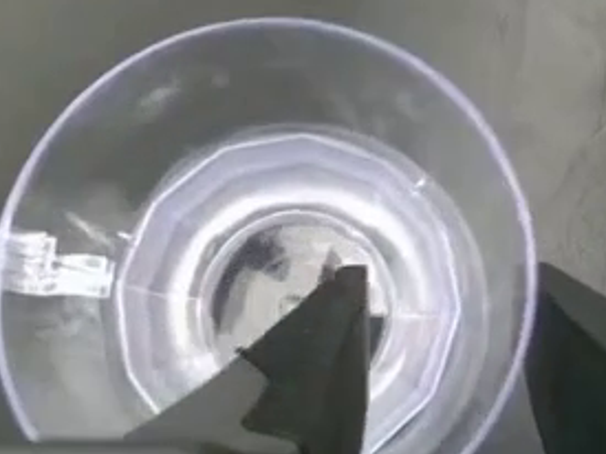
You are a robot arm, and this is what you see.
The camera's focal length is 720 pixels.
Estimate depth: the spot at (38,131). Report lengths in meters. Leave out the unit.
0.195
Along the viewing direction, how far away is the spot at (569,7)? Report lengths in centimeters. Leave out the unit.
19.1
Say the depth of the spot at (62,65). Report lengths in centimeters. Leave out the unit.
19.8
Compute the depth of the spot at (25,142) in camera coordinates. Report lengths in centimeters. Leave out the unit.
19.5
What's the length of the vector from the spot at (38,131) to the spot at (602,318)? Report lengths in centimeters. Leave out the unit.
15.9
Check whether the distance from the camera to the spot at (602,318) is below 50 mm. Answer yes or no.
No
